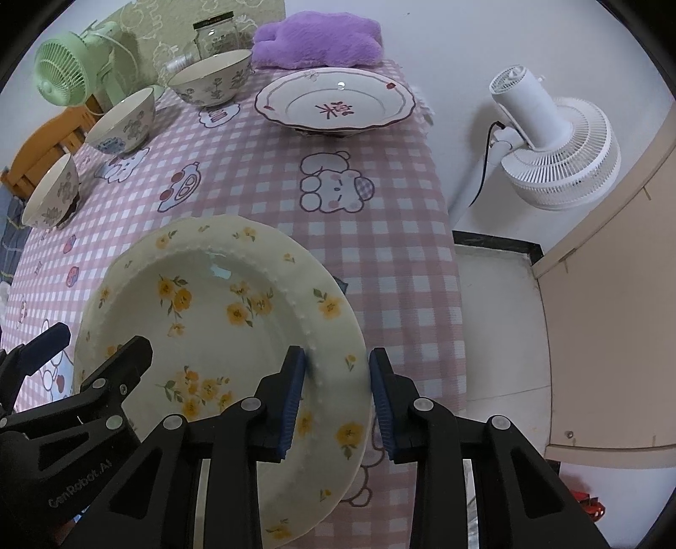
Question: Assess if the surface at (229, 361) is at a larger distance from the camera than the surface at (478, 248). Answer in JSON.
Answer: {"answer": false}

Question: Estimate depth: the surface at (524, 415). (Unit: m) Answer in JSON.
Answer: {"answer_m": 0.76}

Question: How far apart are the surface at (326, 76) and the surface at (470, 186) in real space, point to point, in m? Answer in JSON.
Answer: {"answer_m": 0.40}

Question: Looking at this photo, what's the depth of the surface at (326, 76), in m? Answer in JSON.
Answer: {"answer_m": 0.26}

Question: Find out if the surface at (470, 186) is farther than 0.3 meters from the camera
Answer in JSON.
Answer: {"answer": true}

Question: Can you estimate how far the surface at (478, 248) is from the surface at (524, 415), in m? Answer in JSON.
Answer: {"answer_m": 0.75}

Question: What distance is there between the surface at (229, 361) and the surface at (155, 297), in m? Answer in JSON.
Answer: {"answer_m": 0.07}

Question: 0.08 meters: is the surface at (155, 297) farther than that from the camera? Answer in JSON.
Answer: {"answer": true}

